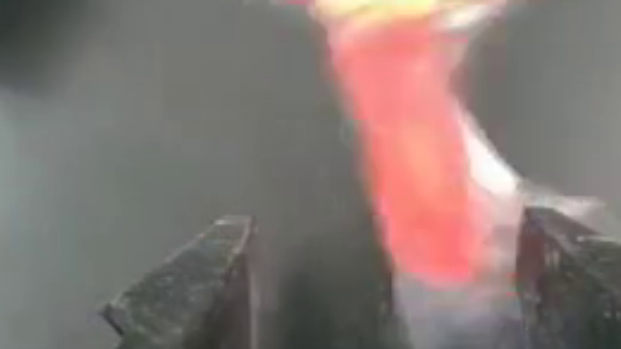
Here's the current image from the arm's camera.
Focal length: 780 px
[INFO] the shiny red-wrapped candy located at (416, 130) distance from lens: 5.1 inches
